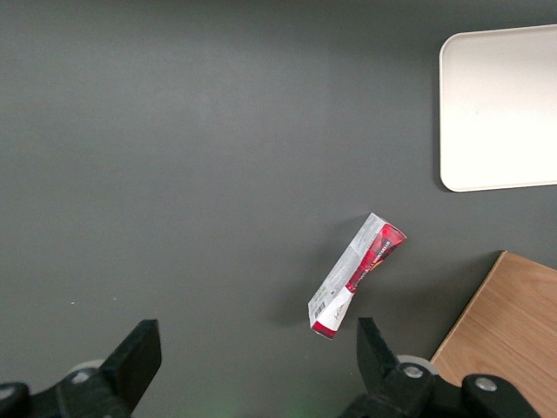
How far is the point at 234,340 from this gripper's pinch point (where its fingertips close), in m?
0.54

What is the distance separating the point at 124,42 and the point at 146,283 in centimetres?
43.3

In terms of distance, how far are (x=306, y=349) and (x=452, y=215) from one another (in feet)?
1.23

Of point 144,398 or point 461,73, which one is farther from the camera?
point 144,398

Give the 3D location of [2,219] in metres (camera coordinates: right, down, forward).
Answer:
(-0.520, 0.012, 0.626)

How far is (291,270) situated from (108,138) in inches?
16.13

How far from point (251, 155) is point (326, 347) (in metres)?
0.40

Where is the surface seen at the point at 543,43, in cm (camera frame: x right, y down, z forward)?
(44.2, -28.7, 56.8)

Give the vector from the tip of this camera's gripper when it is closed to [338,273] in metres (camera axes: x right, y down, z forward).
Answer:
(0.112, 0.054, 0.431)

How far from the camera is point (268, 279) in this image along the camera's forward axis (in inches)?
25.21

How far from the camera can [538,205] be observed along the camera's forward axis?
613 millimetres

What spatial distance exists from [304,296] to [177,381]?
12.33 inches

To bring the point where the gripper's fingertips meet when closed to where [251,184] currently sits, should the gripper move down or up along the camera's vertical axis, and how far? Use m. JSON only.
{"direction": "up", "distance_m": 0.105}

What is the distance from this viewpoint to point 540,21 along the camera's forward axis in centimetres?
56.3

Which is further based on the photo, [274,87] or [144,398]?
[144,398]

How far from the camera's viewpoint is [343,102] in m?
0.59

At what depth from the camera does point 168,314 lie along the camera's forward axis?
655 millimetres

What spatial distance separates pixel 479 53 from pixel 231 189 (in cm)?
48.7

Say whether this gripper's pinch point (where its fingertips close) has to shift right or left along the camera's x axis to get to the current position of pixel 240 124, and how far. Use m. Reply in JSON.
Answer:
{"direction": "left", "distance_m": 0.059}

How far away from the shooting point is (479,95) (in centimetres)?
58.1

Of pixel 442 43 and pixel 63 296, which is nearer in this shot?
pixel 442 43

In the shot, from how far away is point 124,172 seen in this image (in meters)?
0.61

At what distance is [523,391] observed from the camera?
1.515ft

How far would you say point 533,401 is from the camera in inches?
17.47

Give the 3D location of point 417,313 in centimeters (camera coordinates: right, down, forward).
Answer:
(26.2, 19.2, 64.8)
